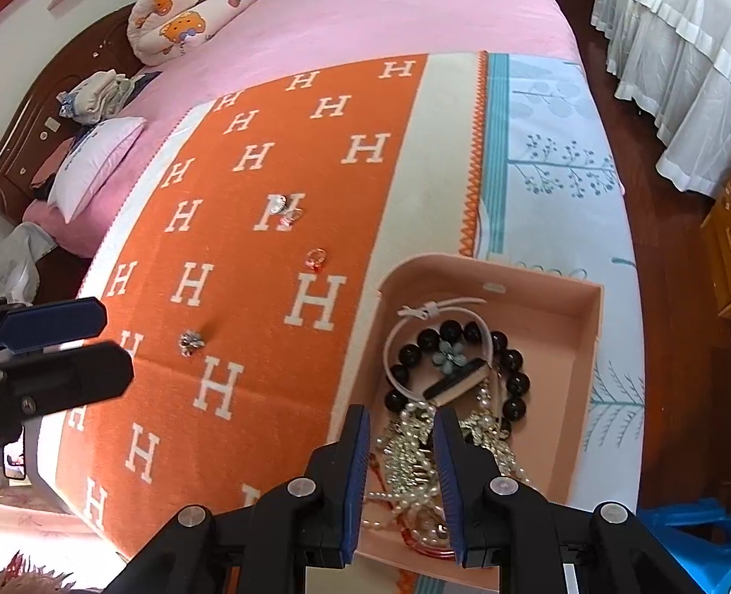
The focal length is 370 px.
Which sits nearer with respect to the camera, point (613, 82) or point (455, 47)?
point (455, 47)

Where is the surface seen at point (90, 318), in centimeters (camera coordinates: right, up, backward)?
(-13.0, -0.6, -13.5)

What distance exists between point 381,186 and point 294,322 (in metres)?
0.146

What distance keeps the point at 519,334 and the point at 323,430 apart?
150mm

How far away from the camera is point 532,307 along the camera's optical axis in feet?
0.746

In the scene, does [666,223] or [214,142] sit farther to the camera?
[666,223]

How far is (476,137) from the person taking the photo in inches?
12.89

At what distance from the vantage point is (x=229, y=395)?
0.903 ft

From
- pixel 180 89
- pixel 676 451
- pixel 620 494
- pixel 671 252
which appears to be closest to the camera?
pixel 620 494

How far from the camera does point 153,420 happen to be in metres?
0.288

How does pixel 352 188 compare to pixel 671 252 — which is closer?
pixel 352 188

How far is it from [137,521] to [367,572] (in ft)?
0.760

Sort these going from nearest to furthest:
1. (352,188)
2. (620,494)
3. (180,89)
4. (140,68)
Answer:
(620,494) < (352,188) < (180,89) < (140,68)

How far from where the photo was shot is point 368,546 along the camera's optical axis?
0.568ft

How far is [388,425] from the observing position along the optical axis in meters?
0.222

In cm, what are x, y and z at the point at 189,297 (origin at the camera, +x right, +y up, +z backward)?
(-17.9, 0.2, -33.9)

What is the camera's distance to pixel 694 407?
649 mm

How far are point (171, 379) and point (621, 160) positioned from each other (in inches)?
58.52

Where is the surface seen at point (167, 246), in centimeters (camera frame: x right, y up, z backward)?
(-24.0, 6.4, -39.2)

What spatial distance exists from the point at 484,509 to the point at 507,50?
2.796 ft

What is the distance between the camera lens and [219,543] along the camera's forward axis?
61mm

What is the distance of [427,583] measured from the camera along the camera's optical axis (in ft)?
0.573

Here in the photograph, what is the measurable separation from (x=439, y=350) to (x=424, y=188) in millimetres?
153
